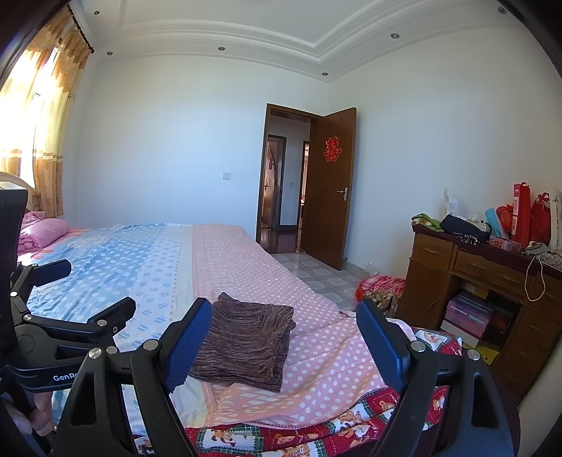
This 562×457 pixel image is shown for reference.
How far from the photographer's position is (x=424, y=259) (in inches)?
44.29

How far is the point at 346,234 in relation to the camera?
2657mm

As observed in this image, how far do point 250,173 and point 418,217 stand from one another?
212.2 centimetres

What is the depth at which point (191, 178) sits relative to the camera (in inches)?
94.76

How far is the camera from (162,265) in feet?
2.68

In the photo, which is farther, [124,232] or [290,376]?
[124,232]

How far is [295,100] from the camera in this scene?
8.681 ft

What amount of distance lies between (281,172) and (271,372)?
15.073 feet

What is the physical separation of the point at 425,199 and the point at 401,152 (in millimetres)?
548

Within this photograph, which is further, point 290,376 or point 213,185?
point 213,185

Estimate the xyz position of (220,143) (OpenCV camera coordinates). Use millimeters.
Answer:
(-790, -1245, 2441)

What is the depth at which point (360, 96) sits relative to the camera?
215.4cm

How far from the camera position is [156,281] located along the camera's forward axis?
677 mm

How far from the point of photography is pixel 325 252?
9.675 feet

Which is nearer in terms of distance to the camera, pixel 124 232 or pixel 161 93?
pixel 124 232

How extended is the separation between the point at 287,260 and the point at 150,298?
2497mm

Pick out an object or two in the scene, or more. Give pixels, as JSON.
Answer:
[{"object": "tabletop", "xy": [504, 254]}]

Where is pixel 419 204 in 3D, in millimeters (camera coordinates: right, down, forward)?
(1237, -341, 1655)
